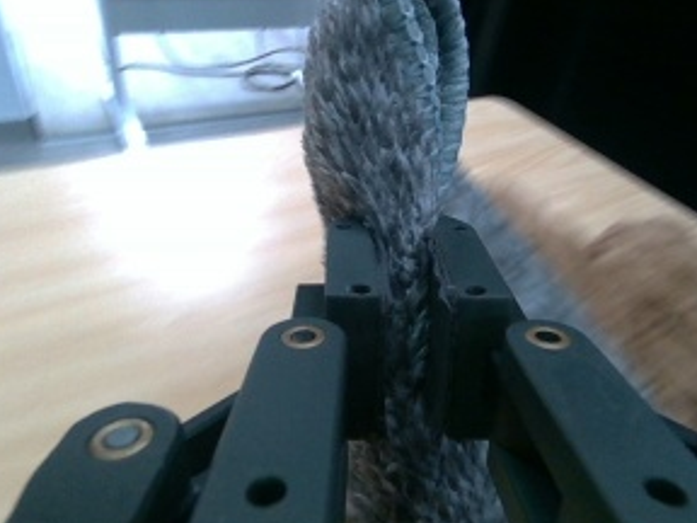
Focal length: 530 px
Operator: Compute the depth of the cloth @ (x=383, y=131) in camera coordinates. Use mm. Digits only.
Robot: 104
Operator: Compute the depth of point (x=226, y=27) in camera coordinates. Use mm. Digits only.
Robot: 1917
Operator: Compute the depth of point (x=369, y=381) in camera coordinates. Use mm. Digits only.
Robot: 85
Operator: Compute the depth of point (x=8, y=303) in camera coordinates. Use mm. Digits only.
Robot: 321
Operator: Compute the depth of point (x=47, y=289) in camera coordinates. Use mm. Digits only.
Robot: 334
Operator: Compute the depth of point (x=475, y=129) in camera coordinates. Use mm. Digits only.
Robot: 590
Operator: Looking at this photo, what's the depth of point (x=206, y=37)? Use mm. Digits only.
Robot: 2106
Operator: Work out how far point (x=173, y=407) is from the camera's viewpoint. Use mm. Digits only.
Robot: 279
